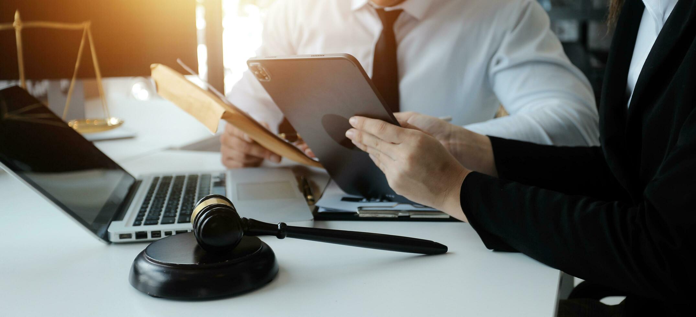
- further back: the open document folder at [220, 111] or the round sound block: The open document folder.
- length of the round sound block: 13 cm.
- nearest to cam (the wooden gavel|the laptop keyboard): The wooden gavel.
